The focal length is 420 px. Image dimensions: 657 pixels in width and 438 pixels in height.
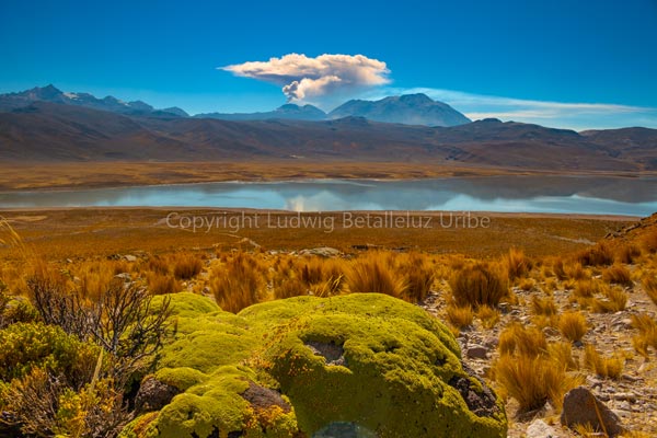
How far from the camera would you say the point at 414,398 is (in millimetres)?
2535

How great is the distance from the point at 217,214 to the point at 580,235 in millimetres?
35004

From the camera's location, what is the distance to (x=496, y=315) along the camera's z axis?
20.1 ft

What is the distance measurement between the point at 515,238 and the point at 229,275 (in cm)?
2873

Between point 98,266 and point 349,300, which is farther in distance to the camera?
point 98,266

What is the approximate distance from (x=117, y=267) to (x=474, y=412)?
9887mm

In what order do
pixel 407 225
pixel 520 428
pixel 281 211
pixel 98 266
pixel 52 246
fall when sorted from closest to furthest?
1. pixel 520 428
2. pixel 98 266
3. pixel 52 246
4. pixel 407 225
5. pixel 281 211

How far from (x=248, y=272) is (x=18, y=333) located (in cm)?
510

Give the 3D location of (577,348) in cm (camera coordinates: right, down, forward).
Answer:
(297, 155, 496)

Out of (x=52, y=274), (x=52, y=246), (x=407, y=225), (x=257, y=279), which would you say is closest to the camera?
(x=52, y=274)

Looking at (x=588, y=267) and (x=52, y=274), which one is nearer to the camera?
(x=52, y=274)

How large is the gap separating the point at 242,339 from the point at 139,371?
701 mm

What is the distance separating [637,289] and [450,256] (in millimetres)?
6403

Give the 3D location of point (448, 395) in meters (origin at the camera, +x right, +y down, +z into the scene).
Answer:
(0.77, 1.13, 2.66)

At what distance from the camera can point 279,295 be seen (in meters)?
6.77

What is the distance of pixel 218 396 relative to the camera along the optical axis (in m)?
2.32

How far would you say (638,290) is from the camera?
6.84 meters

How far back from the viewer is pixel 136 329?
3154 mm

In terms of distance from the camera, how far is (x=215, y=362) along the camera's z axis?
2.77 m

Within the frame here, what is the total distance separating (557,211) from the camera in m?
54.8

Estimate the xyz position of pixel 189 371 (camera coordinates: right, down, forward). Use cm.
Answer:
(-86, 95, 260)

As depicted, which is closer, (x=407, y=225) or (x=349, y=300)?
(x=349, y=300)

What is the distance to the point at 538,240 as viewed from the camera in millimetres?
30922
